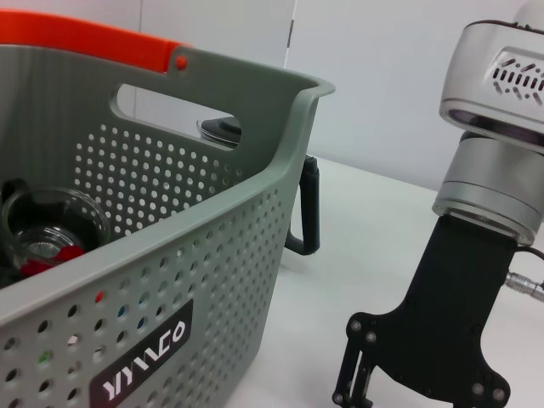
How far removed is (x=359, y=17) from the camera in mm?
805

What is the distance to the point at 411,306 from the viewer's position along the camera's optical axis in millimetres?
271

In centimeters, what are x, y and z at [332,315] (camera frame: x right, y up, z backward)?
(5.6, -9.1, -43.7)

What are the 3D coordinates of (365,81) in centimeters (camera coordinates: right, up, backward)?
(15.8, 20.2, -82.9)

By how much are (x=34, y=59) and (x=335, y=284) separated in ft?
1.031

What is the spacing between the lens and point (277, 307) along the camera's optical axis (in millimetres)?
434

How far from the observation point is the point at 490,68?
246 millimetres

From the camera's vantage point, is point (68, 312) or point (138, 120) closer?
point (68, 312)

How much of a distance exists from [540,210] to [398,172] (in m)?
0.599

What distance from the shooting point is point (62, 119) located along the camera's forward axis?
1.330ft

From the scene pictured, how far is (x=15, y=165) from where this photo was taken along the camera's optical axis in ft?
1.332

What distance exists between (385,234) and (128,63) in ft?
1.206

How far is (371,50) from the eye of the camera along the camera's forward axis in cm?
81.2

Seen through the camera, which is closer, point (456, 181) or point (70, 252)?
point (456, 181)

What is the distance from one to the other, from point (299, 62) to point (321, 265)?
17.98 inches

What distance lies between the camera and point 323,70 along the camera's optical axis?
0.851m

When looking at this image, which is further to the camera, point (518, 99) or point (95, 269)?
point (518, 99)

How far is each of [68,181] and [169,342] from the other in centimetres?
25.9

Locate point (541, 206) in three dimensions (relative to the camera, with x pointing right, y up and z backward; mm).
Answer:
(136, 1, -259)

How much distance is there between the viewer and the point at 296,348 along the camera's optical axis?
0.388m

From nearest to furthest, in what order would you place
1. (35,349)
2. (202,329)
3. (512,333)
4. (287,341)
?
1. (35,349)
2. (202,329)
3. (287,341)
4. (512,333)

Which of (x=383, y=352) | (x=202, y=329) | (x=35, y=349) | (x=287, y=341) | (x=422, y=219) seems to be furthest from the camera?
(x=422, y=219)

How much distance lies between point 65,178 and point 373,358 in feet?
0.930
